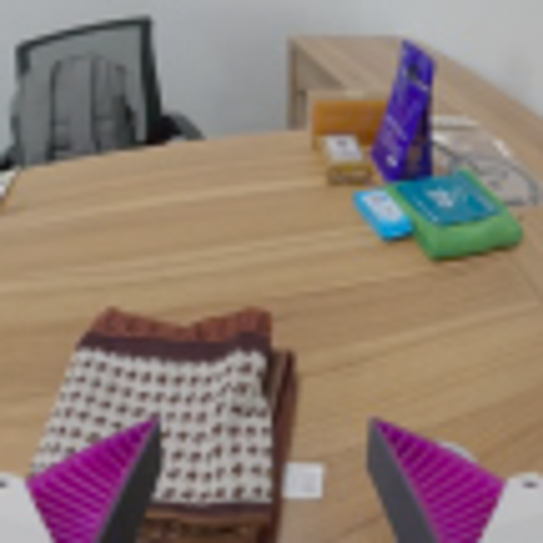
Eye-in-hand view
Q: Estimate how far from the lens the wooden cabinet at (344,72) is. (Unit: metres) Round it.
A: 1.02
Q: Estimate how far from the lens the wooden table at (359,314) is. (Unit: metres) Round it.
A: 0.43
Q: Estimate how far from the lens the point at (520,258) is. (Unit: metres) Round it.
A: 0.49
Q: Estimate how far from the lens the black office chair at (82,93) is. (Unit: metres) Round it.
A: 0.97
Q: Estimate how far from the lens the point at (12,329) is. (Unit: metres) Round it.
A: 0.41
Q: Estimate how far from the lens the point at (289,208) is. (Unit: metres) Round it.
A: 0.56
